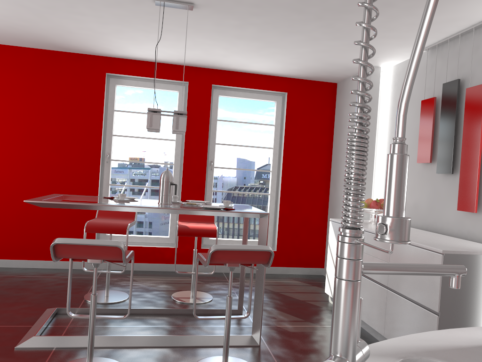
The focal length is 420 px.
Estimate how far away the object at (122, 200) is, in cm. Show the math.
Endpoints: (113, 199), (130, 201)
Physical size ≈ 13.2 cm
Apparent size = √((130 − 113)² + (201 − 199)²) = 17 px
Depth = focal length × physical size / apparent size = 420 × 13.2 / 17 = 326.1 cm
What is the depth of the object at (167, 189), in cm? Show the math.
Endpoints: (168, 168), (166, 205)
Physical size ≈ 29.6 cm
Apparent size = √((168 − 166)² + (205 − 168)²) = 37 px
Depth = focal length × physical size / apparent size = 420 × 29.6 / 37 = 336.0 cm
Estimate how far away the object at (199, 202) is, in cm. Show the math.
Endpoints: (185, 201), (211, 202)
Physical size ≈ 23.0 cm
Apparent size = √((211 − 185)² + (202 − 201)²) = 26 px
Depth = focal length × physical size / apparent size = 420 × 23.0 / 26 = 371.5 cm
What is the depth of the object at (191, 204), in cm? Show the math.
Endpoints: (180, 203), (205, 204)
Physical size ≈ 20.2 cm
Apparent size = √((205 − 180)² + (204 − 203)²) = 25 px
Depth = focal length × physical size / apparent size = 420 × 20.2 / 25 = 339.4 cm
